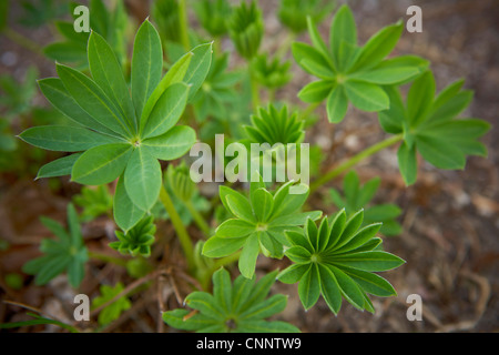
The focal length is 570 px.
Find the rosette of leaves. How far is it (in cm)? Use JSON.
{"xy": [122, 120], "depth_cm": 26.8}
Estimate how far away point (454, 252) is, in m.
0.38
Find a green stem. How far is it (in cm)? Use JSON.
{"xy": [354, 161], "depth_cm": 33.7}
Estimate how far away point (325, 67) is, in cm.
31.5
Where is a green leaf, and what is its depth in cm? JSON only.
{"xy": [64, 138], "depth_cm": 25.8}
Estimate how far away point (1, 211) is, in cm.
38.1
